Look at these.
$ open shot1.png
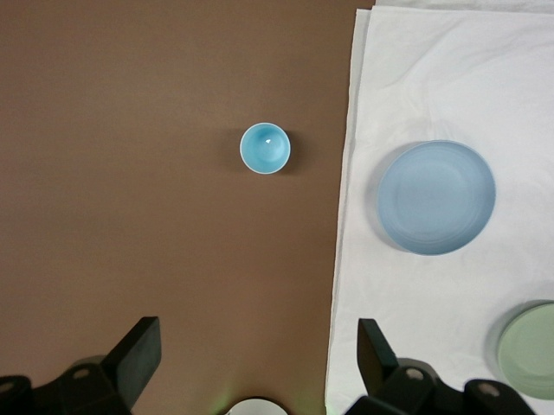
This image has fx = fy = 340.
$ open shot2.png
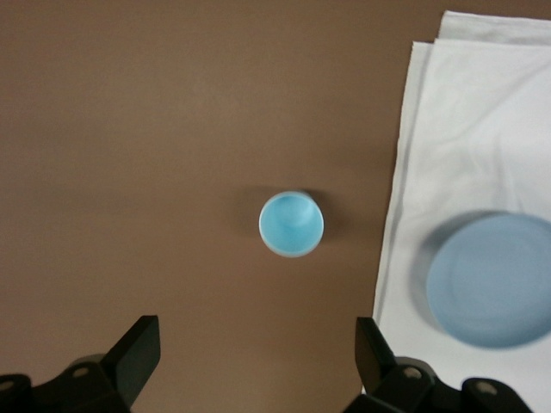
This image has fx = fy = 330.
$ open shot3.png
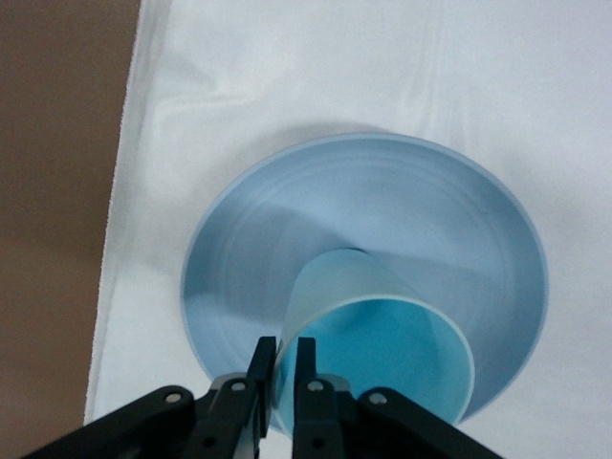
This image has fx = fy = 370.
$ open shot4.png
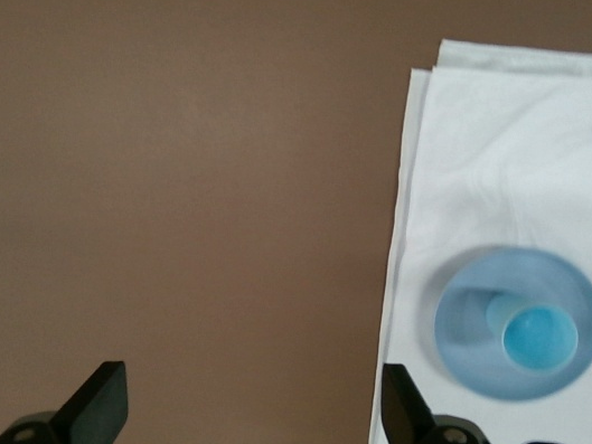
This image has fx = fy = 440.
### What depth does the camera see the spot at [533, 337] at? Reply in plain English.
The spot at [533, 337] appears at a camera distance of 20.2 inches.

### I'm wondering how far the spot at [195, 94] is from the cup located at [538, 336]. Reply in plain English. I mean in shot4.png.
A string stretched from the cup located at [538, 336] to the spot at [195, 94] would measure 20.0 inches.

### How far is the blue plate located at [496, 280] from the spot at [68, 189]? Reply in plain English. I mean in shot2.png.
The Euclidean distance from the blue plate located at [496, 280] to the spot at [68, 189] measures 24.9 inches.

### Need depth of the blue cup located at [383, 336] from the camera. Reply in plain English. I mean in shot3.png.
The distance between the lens and the blue cup located at [383, 336] is 7.9 inches.

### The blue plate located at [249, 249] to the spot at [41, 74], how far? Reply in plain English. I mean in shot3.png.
The direct distance between the blue plate located at [249, 249] and the spot at [41, 74] works out to 5.6 inches.

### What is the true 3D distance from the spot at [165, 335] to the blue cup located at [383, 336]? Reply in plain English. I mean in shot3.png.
The straight-line distance between the spot at [165, 335] and the blue cup located at [383, 336] is 5.6 inches.

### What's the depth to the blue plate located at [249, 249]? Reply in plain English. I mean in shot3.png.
The scene depth at the blue plate located at [249, 249] is 8.3 inches.

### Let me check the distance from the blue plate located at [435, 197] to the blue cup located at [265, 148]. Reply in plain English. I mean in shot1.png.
The distance of the blue plate located at [435, 197] from the blue cup located at [265, 148] is about 12.1 inches.

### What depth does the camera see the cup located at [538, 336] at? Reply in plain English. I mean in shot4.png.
The cup located at [538, 336] is at a depth of 20.0 inches.

